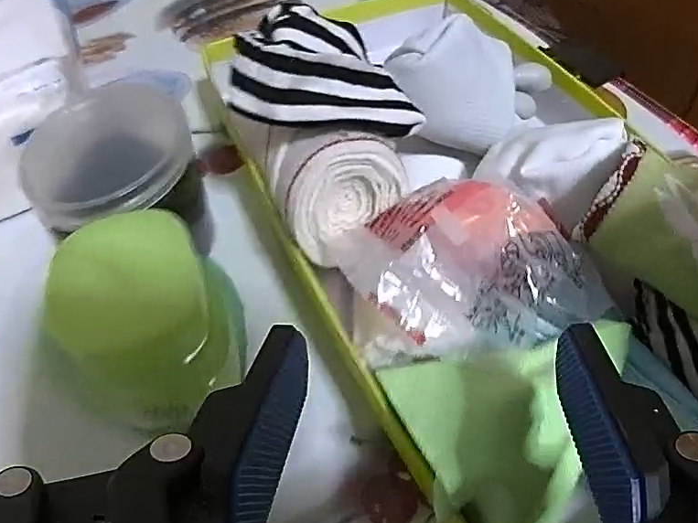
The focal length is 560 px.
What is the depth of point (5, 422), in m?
0.154
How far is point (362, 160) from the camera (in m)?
0.179
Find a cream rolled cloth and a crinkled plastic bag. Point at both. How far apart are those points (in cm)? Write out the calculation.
Cream rolled cloth: pixel (339, 184), depth ~ 18.0 cm
Crinkled plastic bag: pixel (477, 266), depth ~ 15.6 cm
Difference across the image ~ 4.8 cm
Depth difference = 18.0 - 15.6 = 2.4 cm
Distance = sqrt(difference across the image**2 + depth difference**2) = sqrt(4.8**2 + 2.4**2) = 5.4 cm
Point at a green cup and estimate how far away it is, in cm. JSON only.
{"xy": [129, 303], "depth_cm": 13.3}
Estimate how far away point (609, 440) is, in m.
0.080
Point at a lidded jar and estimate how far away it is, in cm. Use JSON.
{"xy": [111, 156], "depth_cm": 17.5}
